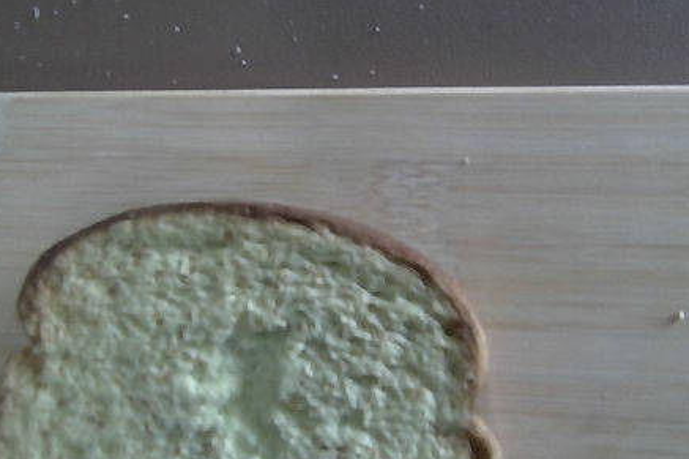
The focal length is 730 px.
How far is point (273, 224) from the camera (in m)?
0.15
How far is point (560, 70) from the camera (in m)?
0.18
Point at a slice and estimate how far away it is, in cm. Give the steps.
Pixel: (243, 379)
Edges: (3, 384), (478, 384)
Size in the image = 478 - 3 = 475 px
Physical size ≈ 10.3 cm
Depth = focal length · physical size / size in the image = 730 · 10.3 / 475 = 15.8 cm
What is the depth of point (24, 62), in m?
0.20
